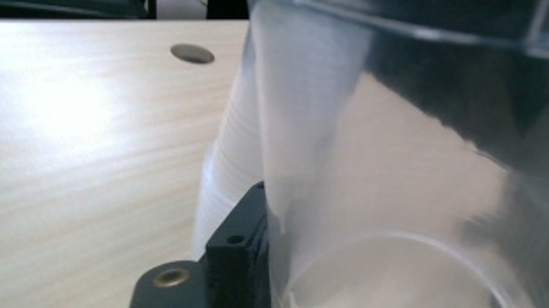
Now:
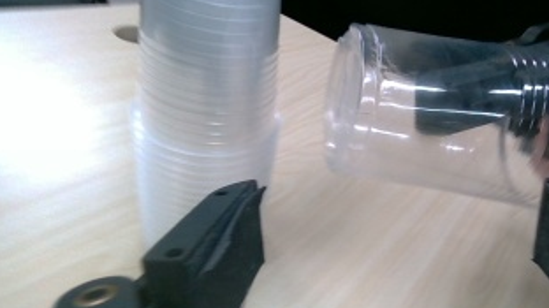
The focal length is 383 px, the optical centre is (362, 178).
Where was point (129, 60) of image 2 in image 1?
[183, 81]
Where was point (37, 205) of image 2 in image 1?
[98, 225]
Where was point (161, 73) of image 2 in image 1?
[238, 141]
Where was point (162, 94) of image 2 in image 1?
[237, 158]
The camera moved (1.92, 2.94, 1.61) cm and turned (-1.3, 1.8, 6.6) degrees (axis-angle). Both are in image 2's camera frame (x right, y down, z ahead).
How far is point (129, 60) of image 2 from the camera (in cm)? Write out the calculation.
Match in image 1: (183, 81)
Lens distortion: small
Without the rotation = (183, 81) rotated by (1.3, -1.8, -6.6) degrees = (156, 93)
Shift in y = 93 - 60 = 33 px
Pixels from centre = 93 - 178 = -85 px
Depth = (focal length · move down - pixels from centre · move ahead) / shift = (383 · 2.94 - (-85) · 1.61) / 33 = (1126.02 - (-136.85)) / 33 = 1262.87 / 33 = 38.3 cm
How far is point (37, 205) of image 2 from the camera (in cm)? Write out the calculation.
Match in image 1: (98, 225)
Lens distortion: small
Without the rotation = (98, 225) rotated by (1.3, -1.8, -6.6) degrees = (88, 248)
Shift in x = 88 - 37 = 51 px
Pixels from centre = 88 - 362 = -274 px
Depth = (focal length · move right - pixels from centre · move ahead) / shift = (383 · 1.92 - (-274) · 1.61) / 51 = (735.36 - (-441.14)) / 51 = 1176.5 / 51 = 23.1 cm
